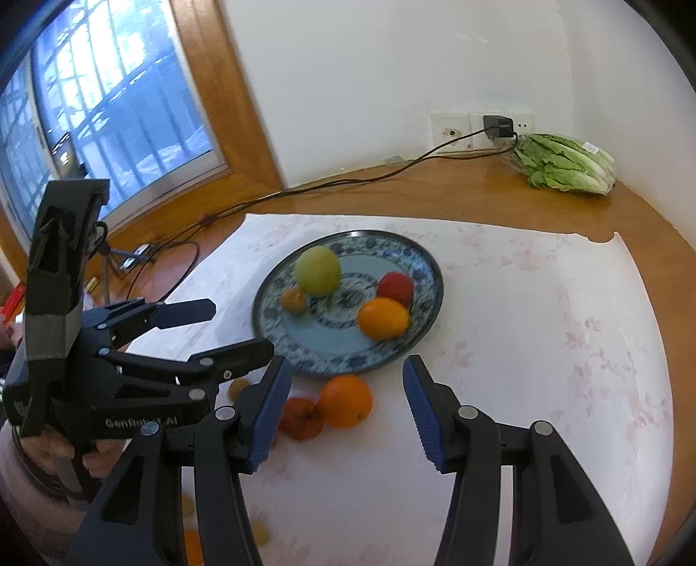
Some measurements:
**Question:** Work out how far the surface at (x=151, y=295) is from the camera's viewpoint.
**Answer:** 0.376 m from the camera.

**Question:** From the camera, how far is the surface at (x=231, y=341)?
**Answer:** I'd say 0.247 m.

**Question:** The surface at (x=240, y=188) and the surface at (x=222, y=143): which is further from the camera?
**Answer:** The surface at (x=240, y=188) is further away.

**Question:** I need to know: is the surface at (x=189, y=235) nearer the camera than the surface at (x=484, y=402) is?
**Answer:** no

**Question:** So how far away from us is the surface at (x=215, y=259) in this picture?
**Answer:** I'd estimate 0.376 m.

